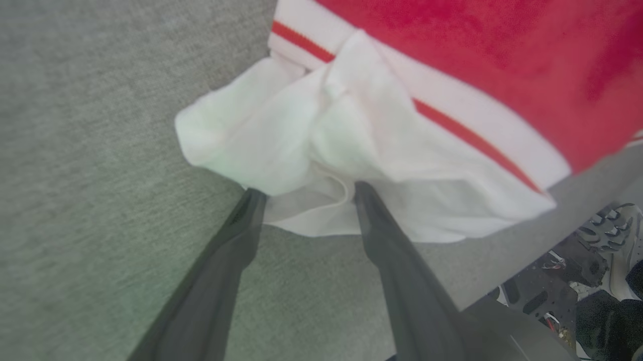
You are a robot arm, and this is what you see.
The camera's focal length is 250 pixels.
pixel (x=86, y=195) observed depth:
7.6cm.
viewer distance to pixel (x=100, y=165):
7.5cm.
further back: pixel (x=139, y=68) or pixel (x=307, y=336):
Pixel (x=307, y=336).
